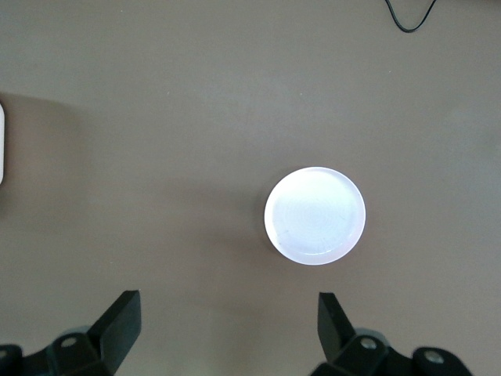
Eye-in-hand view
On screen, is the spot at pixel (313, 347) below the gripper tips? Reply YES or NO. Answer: YES.
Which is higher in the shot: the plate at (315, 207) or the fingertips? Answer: The plate at (315, 207).
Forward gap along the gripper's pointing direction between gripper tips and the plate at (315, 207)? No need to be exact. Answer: Approximately 40 cm.
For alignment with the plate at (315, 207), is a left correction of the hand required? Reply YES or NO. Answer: NO.
